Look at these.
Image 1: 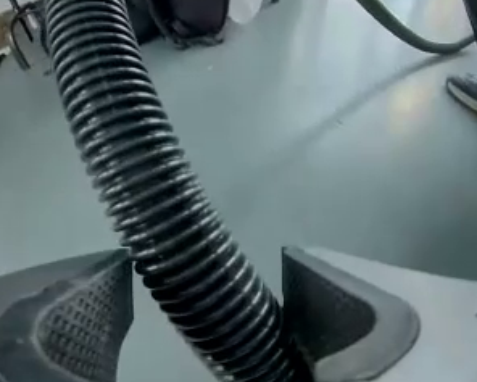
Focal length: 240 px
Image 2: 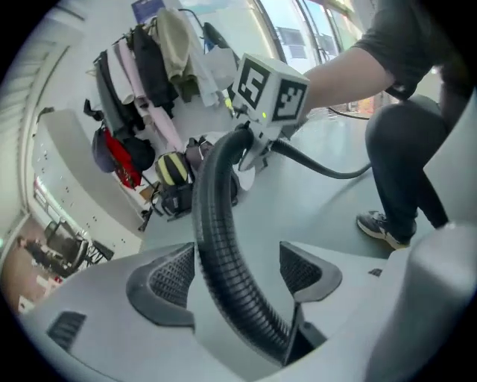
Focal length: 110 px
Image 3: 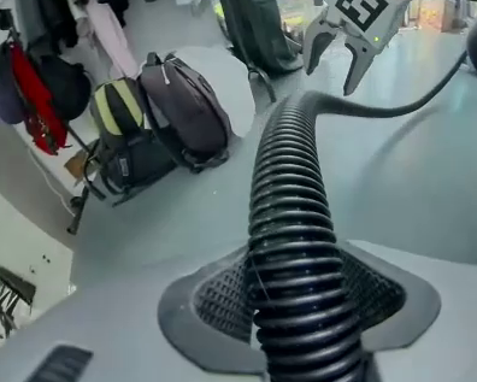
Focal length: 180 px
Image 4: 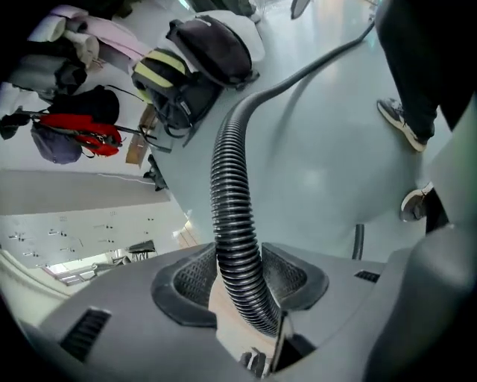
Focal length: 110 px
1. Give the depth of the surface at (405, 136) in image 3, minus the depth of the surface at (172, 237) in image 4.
-30.2in.
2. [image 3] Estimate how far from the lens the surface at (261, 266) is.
4.0in.
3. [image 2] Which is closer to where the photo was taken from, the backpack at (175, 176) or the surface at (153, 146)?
The backpack at (175, 176).
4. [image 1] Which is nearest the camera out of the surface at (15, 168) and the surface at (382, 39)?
The surface at (15, 168).
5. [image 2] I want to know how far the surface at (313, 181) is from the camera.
24.7in.
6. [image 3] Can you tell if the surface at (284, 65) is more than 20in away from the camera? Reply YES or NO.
YES.
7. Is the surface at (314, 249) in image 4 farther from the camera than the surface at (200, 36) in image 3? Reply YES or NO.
NO.
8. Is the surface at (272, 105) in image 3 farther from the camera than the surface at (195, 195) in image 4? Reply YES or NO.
YES.
